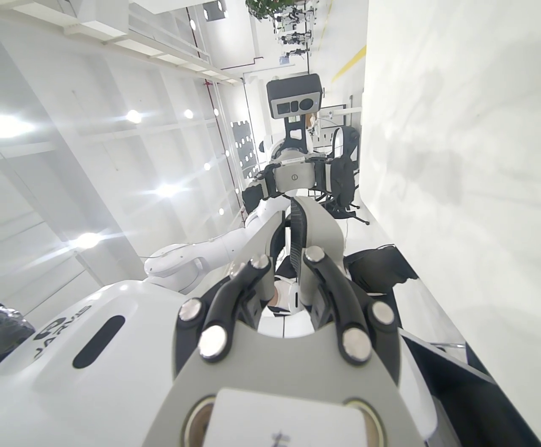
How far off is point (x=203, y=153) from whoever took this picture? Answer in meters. roughly 6.09 m
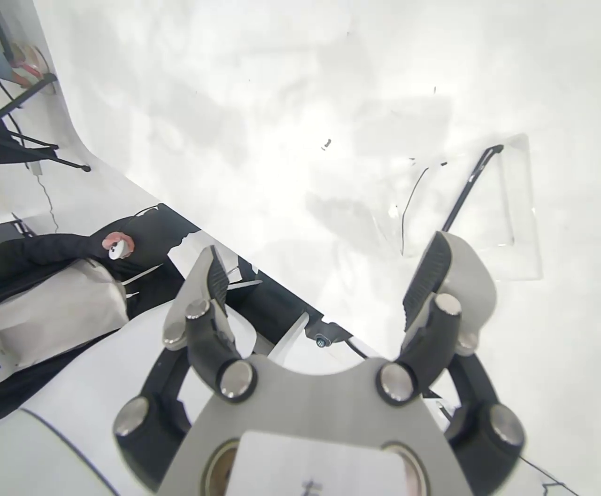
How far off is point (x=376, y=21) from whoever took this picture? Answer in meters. roughly 0.15 m
